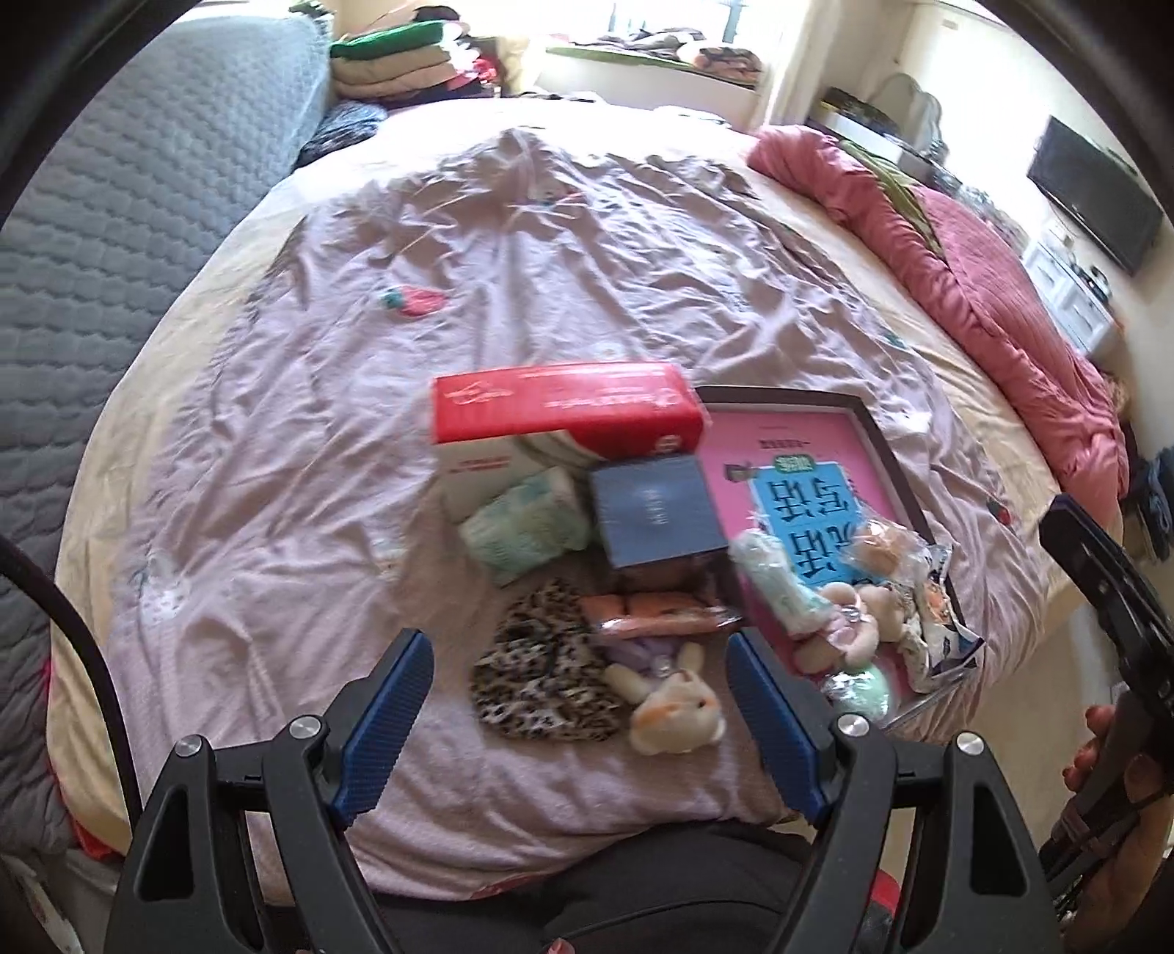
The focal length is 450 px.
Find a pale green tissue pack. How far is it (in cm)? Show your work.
Pixel: (525, 525)
Endpoints: (469, 551), (580, 502)
Size in pixels = √((580 - 469)² + (551 - 502)²) = 121 px
Real size ≈ 7.5 cm
Distance = focal length · real size / size in pixels = 450 · 7.5 / 121 = 27.9 cm
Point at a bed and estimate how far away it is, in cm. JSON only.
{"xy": [309, 456], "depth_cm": 31.9}
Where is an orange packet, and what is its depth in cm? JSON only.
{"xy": [654, 613], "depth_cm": 26.2}
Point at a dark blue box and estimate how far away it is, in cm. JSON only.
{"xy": [654, 511], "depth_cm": 27.2}
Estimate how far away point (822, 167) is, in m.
0.74
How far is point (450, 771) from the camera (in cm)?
22.7
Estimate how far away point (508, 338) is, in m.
0.42
